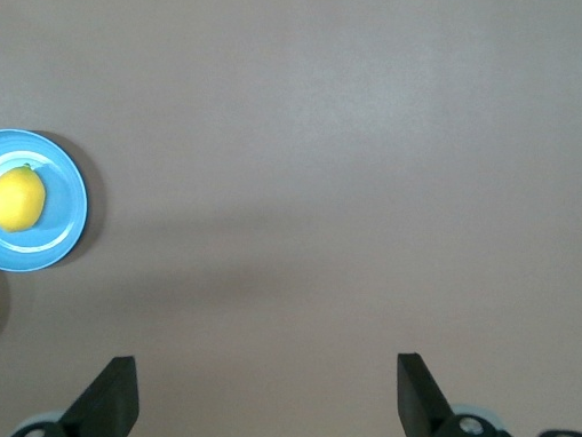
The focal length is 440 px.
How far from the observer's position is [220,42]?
592 mm

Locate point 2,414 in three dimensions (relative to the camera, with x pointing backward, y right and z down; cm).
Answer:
(-68.4, -43.6, 29.7)

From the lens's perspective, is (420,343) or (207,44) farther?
(420,343)

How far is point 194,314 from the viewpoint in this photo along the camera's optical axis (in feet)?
2.15

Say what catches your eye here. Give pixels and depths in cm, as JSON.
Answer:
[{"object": "blue plate", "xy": [61, 223], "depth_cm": 62.7}, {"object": "lemon", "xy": [16, 199], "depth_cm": 56.8}]

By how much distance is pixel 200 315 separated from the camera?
654 mm

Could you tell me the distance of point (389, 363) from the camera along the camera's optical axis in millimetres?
661

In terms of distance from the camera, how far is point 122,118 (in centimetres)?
61.1

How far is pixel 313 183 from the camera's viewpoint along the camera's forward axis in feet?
2.04

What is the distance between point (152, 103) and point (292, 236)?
0.27 m

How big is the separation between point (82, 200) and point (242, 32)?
0.32m

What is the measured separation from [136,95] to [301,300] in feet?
1.21

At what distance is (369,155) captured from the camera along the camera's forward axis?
2.011 ft

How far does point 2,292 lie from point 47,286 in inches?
2.66

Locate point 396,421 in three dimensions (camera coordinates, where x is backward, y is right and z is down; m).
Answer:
(-0.676, 0.159, 0.307)

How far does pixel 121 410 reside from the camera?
139 mm

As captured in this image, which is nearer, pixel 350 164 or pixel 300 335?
pixel 350 164
